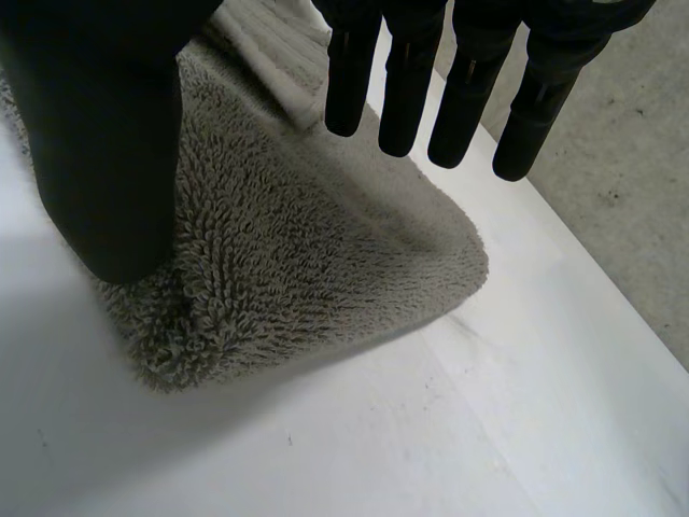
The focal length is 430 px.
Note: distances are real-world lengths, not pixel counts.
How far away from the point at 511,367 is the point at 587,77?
553 millimetres

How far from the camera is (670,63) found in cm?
55.8

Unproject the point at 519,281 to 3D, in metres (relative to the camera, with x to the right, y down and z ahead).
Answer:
(0.146, 0.022, 0.347)

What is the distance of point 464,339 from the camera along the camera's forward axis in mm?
235

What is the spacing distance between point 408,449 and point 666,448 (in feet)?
0.98

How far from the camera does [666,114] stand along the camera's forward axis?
56.6cm

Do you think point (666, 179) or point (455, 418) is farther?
point (666, 179)

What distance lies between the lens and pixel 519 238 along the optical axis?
423 millimetres

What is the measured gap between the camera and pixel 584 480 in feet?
0.75

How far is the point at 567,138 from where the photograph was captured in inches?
25.19

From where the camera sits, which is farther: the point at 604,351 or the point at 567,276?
the point at 567,276

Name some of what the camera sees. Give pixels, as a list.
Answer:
- towel [301,248]

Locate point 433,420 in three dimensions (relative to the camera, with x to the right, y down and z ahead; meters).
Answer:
(0.040, 0.071, 0.182)

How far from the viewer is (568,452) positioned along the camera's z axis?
23.5cm

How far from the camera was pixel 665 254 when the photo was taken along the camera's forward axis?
58.6 centimetres

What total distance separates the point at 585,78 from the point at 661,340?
1.298 ft

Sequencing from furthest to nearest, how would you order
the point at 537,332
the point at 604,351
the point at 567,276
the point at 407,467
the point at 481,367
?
the point at 567,276, the point at 604,351, the point at 537,332, the point at 481,367, the point at 407,467

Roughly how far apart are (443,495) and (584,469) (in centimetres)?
12.6
